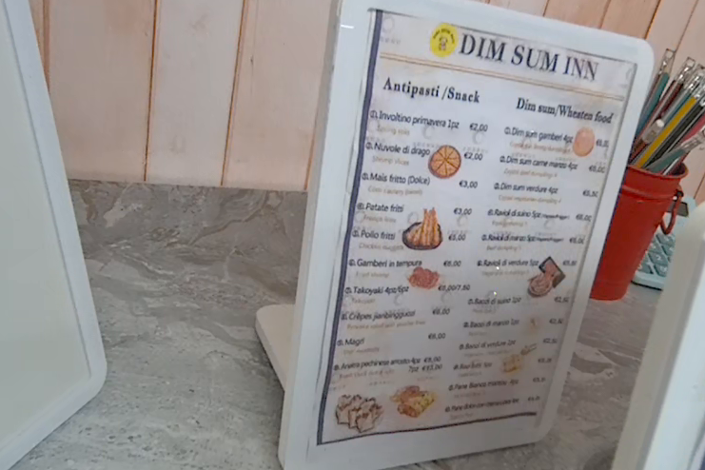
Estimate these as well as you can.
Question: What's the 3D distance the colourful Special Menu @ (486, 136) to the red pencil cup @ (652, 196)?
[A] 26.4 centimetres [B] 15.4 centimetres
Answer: A

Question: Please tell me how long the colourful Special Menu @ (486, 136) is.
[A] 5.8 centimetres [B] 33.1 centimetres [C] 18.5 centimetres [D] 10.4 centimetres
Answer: C

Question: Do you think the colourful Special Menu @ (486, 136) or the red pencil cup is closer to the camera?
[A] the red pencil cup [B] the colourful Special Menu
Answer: B

